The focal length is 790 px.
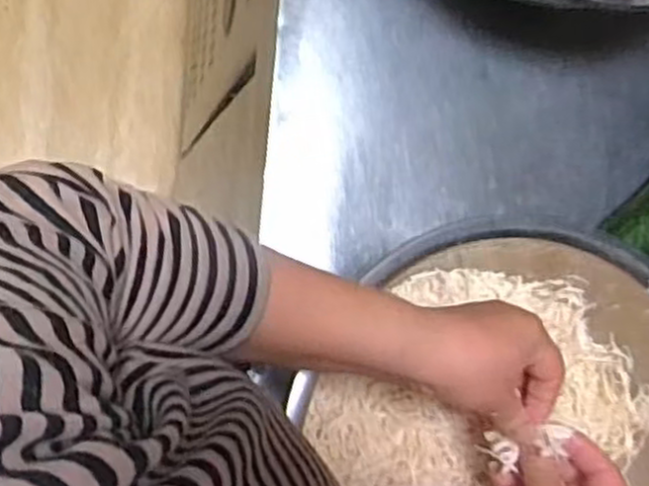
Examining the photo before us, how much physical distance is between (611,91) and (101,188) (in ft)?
1.714

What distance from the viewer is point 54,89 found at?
1.319 metres

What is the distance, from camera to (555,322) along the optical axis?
2.051 ft

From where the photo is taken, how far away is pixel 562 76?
713 mm

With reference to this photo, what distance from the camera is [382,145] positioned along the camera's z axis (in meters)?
0.649

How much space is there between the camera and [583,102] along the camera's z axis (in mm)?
716

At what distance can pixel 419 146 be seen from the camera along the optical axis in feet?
2.152

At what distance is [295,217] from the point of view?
24.70 inches

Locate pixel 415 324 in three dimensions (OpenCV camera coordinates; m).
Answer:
(0.046, 0.045, 0.440)

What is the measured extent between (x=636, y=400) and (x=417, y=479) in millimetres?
189

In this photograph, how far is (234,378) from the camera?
30.5 cm

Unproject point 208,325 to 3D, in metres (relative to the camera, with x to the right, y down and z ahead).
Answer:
(-0.057, 0.040, 0.370)

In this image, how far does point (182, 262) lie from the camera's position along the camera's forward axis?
1.187 feet

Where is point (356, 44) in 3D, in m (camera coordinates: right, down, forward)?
(0.020, -0.158, 0.648)

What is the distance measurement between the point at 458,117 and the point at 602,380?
0.767 feet
